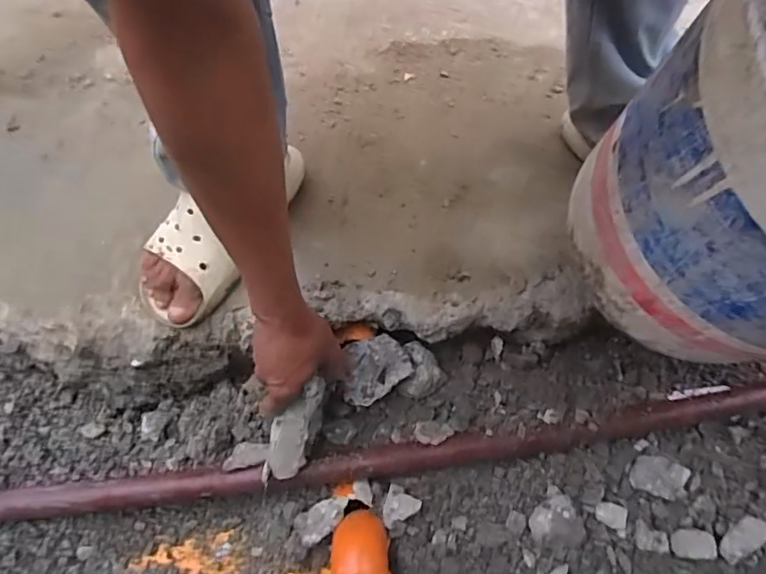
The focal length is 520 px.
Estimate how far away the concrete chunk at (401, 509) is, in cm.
56.5
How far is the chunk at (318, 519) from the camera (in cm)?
56.2
